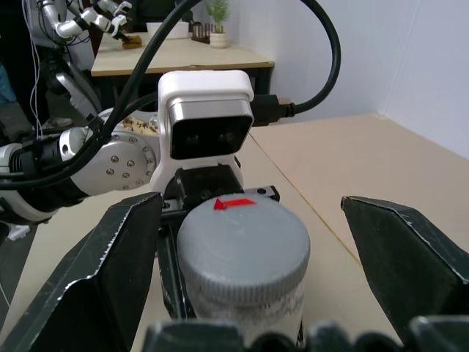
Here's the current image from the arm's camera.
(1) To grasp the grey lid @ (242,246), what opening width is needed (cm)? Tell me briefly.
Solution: roughly 4.3 centimetres
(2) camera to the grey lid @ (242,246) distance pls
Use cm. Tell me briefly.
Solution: Somewhere near 9.2 centimetres.
